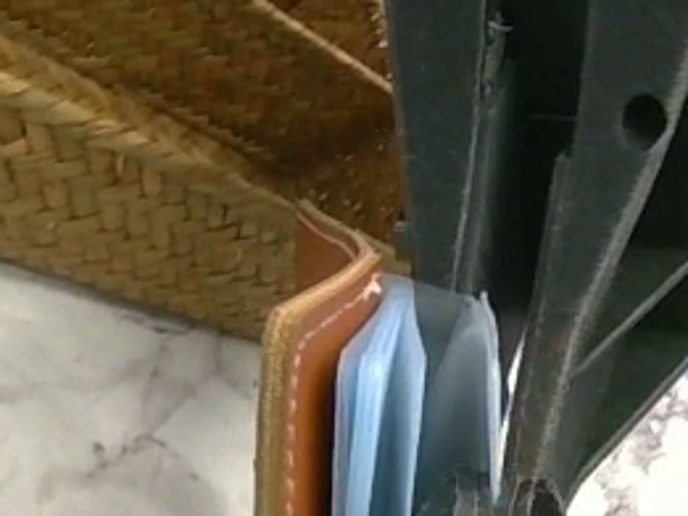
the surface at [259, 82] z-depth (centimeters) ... 37.3
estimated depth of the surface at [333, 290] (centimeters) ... 12.8
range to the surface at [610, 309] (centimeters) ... 19.1
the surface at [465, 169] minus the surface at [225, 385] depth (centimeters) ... -15.6
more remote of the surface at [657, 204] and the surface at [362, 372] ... surface at [657, 204]
